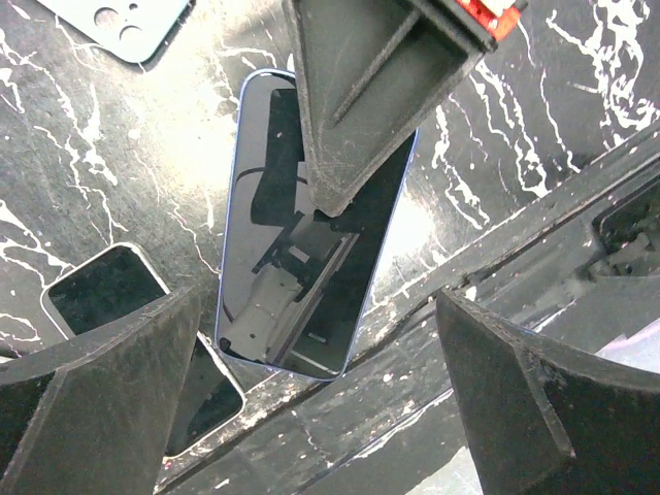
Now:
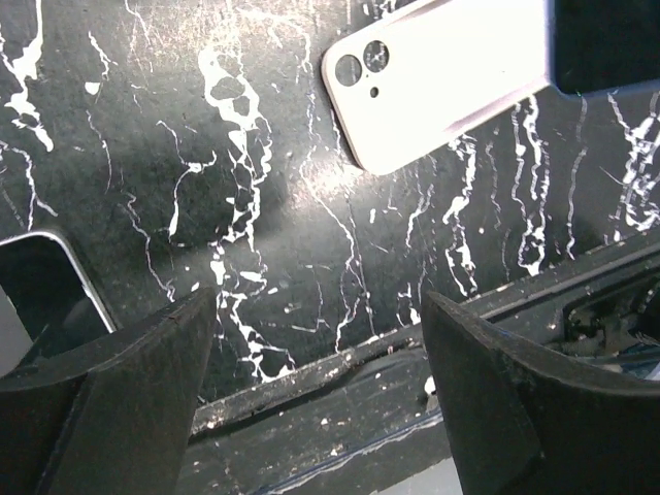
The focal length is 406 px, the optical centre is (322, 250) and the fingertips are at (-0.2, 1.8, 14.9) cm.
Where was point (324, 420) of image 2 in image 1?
[386, 376]
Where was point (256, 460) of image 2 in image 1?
[334, 426]
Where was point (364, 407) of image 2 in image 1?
[421, 358]
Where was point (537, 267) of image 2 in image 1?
[544, 187]
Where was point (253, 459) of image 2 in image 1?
[330, 425]
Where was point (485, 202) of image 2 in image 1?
[465, 141]
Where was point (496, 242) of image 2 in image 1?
[491, 174]
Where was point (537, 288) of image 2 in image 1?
[559, 212]
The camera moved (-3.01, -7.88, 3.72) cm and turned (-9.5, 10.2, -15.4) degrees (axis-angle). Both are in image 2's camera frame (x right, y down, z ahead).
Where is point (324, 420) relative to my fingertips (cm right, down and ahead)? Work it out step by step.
Match in image 1: (386, 376)
Lens distortion: small
Without the rotation = (386, 376) rotated by (9.5, -10.2, 15.4) degrees = (288, 308)
Shift in y = 308 - 420 = -112 px
Pixels from centre = 308 - 250 = 58 px
Depth = (focal length × move down - pixels from centre × move ahead) / shift = (406 × (-7.88) - 58 × 3.72) / (-112) = (-3199.28 - 215.76) / (-112) = -3415.04 / (-112) = 30.5 cm
Right of the camera = (x - centre x) × depth / focal length = (324 - 322) × 30.5 / 406 = 0.2 cm
Down from the camera = (y - centre y) × depth / focal length = (420 - 250) × 30.5 / 406 = 12.8 cm
Offset = (right, down, depth) - fingertips = (0.2, 12.8, 30.5) - (-0.2, 1.8, 14.9) = (0.4, 11.0, 15.6) cm
Between the fingers? no
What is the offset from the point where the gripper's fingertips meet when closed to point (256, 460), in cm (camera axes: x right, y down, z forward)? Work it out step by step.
Match in image 1: (334, 426)
Lens distortion: small
Without the rotation = (334, 426) rotated by (9.5, -10.2, 15.4) degrees = (226, 341)
Shift in y = 341 - 460 = -119 px
Pixels from centre = 341 - 250 = 91 px
Depth = (focal length × move down - pixels from centre × move ahead) / shift = (406 × (-7.88) - 91 × 3.72) / (-119) = (-3199.28 - 338.52) / (-119) = -3537.8 / (-119) = 29.7 cm
Right of the camera ≈ -4.9 cm
Down from the camera ≈ 15.5 cm
Offset = (right, down, depth) - fingertips = (-4.9, 15.5, 29.7) - (-0.2, 1.8, 14.9) = (-4.7, 13.7, 14.8) cm
Between the fingers? no
